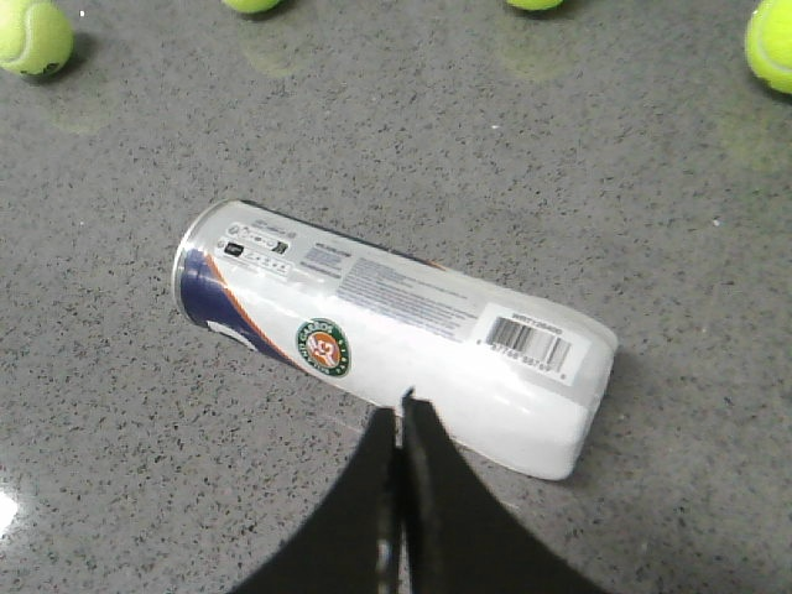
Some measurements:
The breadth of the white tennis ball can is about 6.8 centimeters.
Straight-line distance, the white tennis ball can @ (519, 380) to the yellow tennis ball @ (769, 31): 27.3 centimeters.
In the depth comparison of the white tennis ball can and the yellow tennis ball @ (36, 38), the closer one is the white tennis ball can.
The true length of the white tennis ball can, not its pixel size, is 20.8 centimeters.
